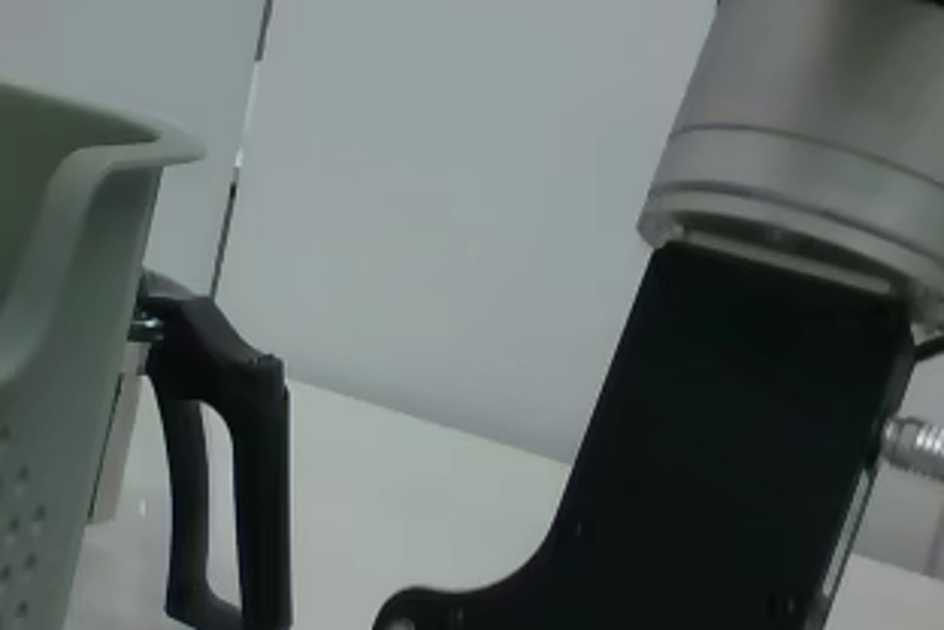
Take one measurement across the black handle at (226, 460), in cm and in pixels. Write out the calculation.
Physical size ≈ 4.0 cm
Opposite edges: (169, 466), (290, 455)
Size in the image = √((290 − 169)² + (466 − 455)²) = 121 px
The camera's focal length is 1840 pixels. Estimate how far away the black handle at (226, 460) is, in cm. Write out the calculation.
Distance from the camera = focal length × physical size ÷ size in the image = 1840 × 4.0 ÷ 121 = 60.8 cm
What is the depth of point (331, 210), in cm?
98.7
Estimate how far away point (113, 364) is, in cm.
37.3
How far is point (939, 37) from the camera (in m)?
0.26
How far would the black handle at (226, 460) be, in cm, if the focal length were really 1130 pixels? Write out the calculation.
Distance from the camera = focal length × physical size ÷ size in the image = 1130 × 4.0 ÷ 121 = 37.4 cm
